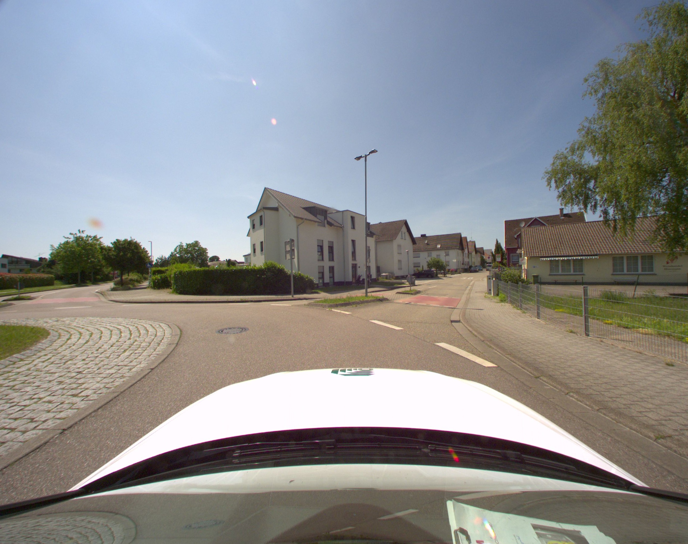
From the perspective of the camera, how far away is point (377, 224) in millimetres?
51455

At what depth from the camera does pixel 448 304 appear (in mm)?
13025

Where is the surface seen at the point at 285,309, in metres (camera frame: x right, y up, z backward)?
(-2.63, -1.59, -10.74)

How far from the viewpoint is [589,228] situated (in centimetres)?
2777

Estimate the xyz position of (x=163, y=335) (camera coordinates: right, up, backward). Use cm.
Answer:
(-442, -153, -613)

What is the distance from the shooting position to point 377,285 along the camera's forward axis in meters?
29.5

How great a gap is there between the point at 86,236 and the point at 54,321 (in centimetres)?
5629

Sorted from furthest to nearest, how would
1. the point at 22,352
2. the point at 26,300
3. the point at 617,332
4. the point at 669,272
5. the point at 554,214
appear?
the point at 554,214, the point at 669,272, the point at 26,300, the point at 617,332, the point at 22,352

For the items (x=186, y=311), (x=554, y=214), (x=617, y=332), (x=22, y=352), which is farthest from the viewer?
(x=554, y=214)

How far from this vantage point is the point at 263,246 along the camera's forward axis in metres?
27.4

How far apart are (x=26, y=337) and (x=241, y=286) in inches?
537

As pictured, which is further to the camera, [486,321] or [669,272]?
[669,272]

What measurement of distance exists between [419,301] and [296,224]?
587 inches

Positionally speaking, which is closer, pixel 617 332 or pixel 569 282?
pixel 617 332

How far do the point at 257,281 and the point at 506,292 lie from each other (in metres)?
16.3

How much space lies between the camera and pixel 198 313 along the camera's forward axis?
33.0 feet

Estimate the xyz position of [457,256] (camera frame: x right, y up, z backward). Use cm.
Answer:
(2972, 382, -7062)

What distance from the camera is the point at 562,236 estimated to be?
28101 mm

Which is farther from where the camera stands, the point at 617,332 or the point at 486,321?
the point at 486,321

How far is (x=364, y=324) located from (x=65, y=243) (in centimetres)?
6402

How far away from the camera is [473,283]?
30645 millimetres

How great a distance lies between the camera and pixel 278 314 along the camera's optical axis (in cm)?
931

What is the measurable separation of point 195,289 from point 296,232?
9815 millimetres
